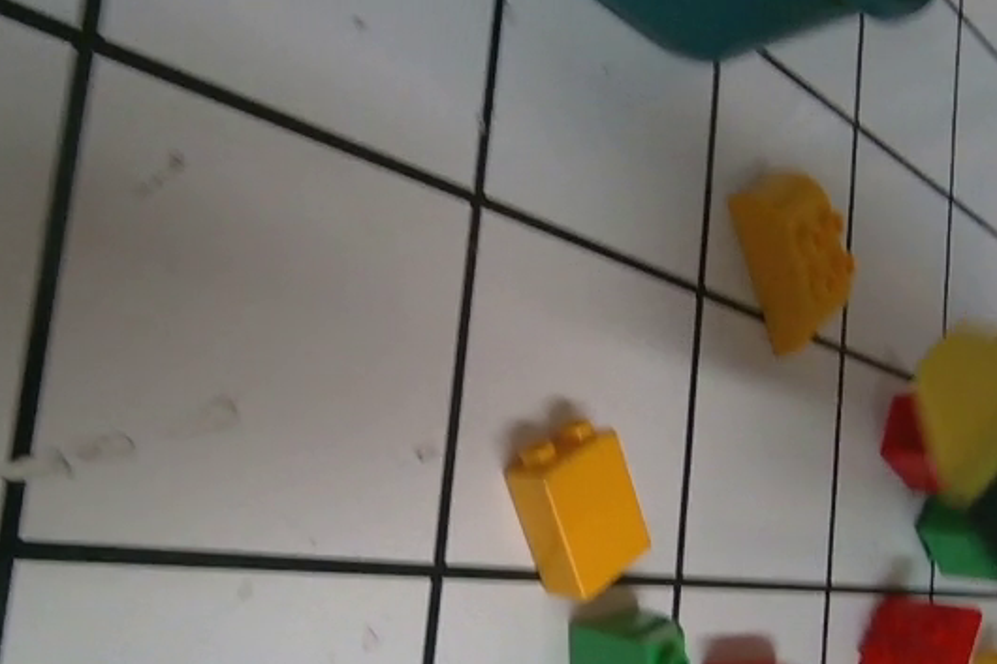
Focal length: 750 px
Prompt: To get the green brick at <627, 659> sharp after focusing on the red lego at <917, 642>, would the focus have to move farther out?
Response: No.

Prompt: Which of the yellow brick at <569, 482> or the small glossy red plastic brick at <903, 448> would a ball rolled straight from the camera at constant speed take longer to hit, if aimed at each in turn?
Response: The small glossy red plastic brick.

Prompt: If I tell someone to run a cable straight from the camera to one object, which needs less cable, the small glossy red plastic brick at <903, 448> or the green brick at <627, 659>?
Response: The green brick.

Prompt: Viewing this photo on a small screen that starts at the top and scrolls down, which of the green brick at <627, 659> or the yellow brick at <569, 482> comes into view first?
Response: The yellow brick.

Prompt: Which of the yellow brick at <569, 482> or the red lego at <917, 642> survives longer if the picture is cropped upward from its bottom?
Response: The yellow brick.

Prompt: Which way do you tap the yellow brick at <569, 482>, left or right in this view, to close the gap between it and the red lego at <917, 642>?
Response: Right.

